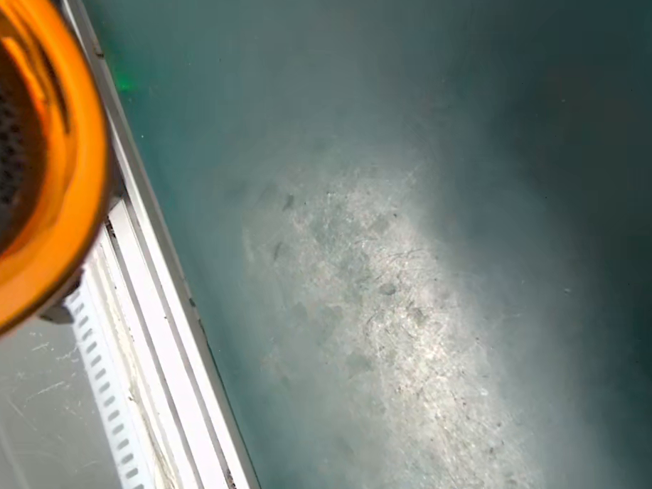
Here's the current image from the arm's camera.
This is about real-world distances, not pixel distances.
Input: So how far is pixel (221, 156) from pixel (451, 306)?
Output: 7 in.
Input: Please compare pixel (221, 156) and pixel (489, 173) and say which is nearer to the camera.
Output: Pixel (489, 173).
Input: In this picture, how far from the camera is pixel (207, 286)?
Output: 13 in.
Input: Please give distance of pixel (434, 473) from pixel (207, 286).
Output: 7 in.
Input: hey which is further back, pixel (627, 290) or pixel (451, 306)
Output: Pixel (451, 306).
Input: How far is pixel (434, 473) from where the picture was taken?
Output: 10 in.
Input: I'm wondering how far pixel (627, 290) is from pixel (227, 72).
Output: 10 in.
